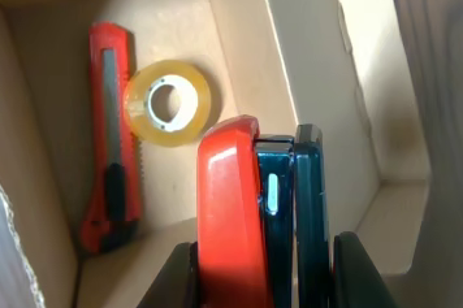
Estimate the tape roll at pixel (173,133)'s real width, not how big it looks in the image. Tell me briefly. Maybe 57 millimeters.
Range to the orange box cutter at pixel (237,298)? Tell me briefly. It's 69 millimeters away.
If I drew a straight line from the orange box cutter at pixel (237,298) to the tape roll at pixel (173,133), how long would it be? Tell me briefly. Close to 225 millimeters.
